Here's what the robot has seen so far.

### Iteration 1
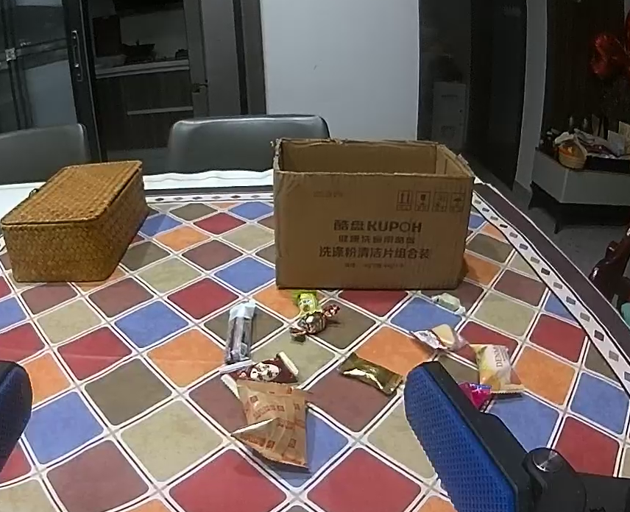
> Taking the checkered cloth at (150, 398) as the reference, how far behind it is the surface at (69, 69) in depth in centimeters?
115.2
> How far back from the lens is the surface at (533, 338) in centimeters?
47.5
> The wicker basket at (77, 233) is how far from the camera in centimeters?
51.7

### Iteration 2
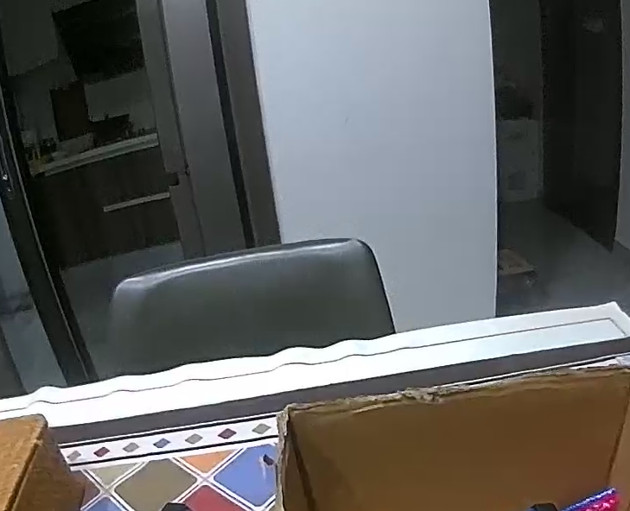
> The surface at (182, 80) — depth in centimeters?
142.1
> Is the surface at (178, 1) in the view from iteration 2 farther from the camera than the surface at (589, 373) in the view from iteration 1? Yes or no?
Yes.
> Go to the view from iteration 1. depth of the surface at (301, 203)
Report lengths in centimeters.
49.7
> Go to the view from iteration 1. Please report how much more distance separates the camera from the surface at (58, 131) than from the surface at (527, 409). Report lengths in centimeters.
60.4
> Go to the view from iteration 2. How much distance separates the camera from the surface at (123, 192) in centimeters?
324.2
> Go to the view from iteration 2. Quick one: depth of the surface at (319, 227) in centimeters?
139.2
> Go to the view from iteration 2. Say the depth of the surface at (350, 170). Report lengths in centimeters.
134.4
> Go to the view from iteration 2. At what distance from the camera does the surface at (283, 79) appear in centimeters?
125.2
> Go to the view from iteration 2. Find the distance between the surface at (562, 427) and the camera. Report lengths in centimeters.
30.1
